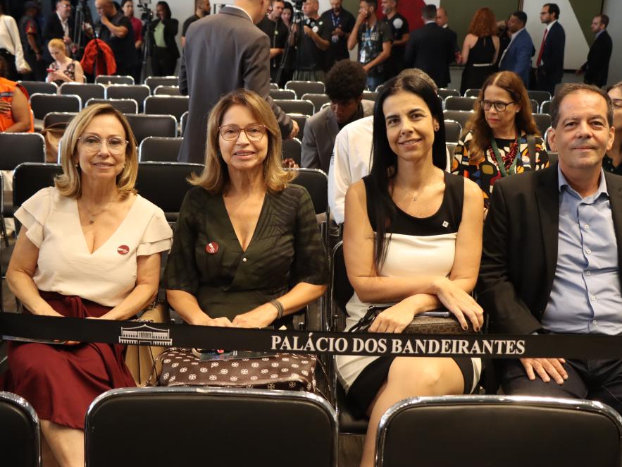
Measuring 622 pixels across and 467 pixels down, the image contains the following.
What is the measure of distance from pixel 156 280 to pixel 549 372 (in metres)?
1.40

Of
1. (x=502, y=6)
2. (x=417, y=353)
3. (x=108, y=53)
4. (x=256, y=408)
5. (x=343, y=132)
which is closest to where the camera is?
(x=256, y=408)

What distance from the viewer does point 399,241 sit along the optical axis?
237cm

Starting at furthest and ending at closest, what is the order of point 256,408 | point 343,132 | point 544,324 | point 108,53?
point 108,53 > point 343,132 > point 544,324 > point 256,408

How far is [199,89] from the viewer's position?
3722 millimetres

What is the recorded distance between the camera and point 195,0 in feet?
36.1

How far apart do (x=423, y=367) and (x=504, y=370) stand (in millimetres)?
357

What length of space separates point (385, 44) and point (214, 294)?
7.14m

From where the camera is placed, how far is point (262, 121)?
8.39 feet

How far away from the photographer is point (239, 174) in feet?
8.46

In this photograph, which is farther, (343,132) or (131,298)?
(343,132)

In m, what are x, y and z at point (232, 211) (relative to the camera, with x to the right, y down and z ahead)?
(-0.29, -0.08, 2.55)

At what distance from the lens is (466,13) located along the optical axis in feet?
38.0

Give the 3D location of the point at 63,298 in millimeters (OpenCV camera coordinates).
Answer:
(-897, 236, 2453)

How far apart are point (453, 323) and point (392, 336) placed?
0.39 meters

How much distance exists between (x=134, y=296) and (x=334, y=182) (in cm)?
134

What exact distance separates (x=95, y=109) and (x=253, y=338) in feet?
4.04

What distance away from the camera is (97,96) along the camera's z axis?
7185 mm

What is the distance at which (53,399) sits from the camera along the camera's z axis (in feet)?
6.92

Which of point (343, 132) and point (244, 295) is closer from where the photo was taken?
point (244, 295)

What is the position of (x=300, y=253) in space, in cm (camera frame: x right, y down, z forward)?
(-4, 8, 255)

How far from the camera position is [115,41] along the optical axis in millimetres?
9837

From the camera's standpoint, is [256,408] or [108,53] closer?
[256,408]
